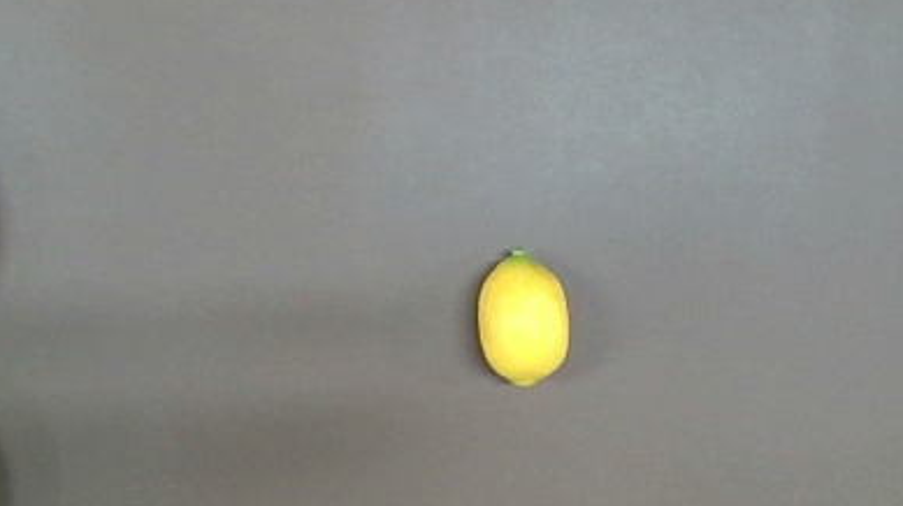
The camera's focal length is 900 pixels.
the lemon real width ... 5.9 cm.
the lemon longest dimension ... 9.1 cm.
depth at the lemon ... 59.0 cm.
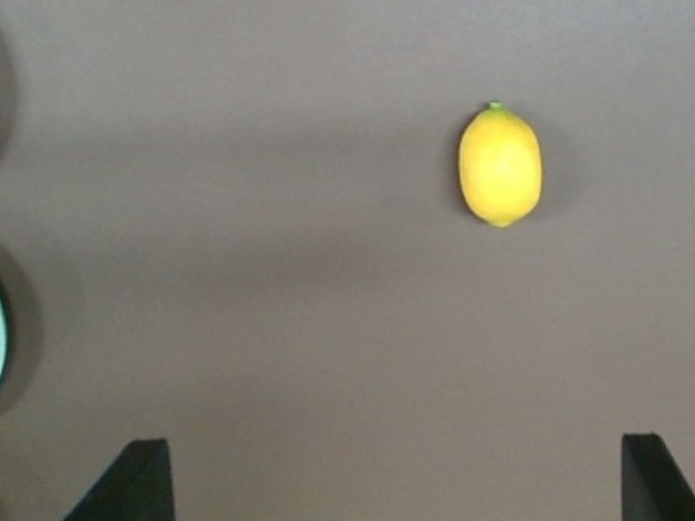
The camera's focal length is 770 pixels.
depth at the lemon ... 54.6 cm.
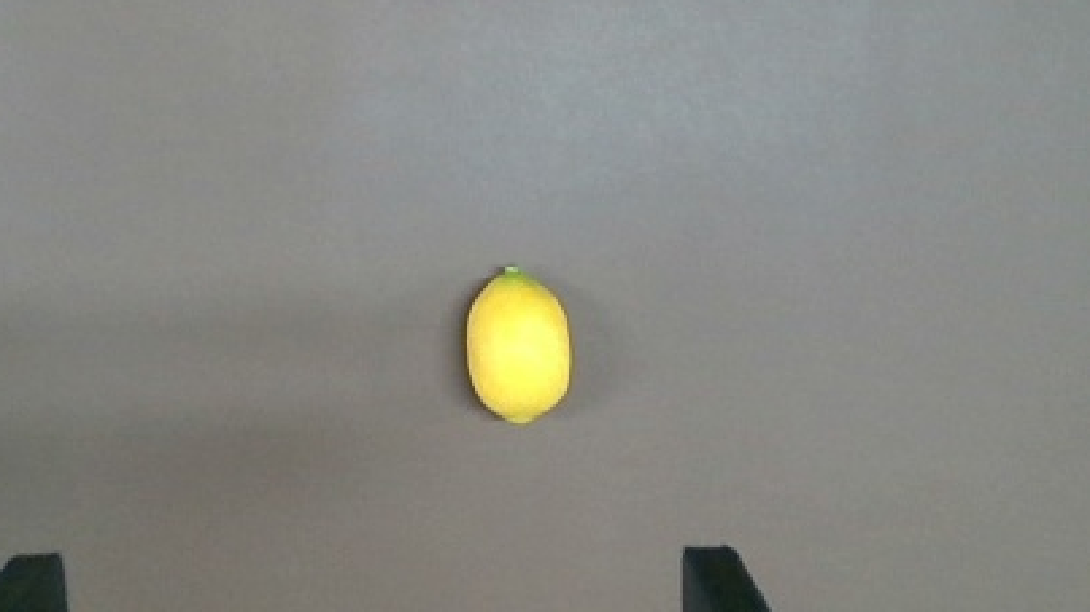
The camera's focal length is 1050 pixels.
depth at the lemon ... 59.8 cm.
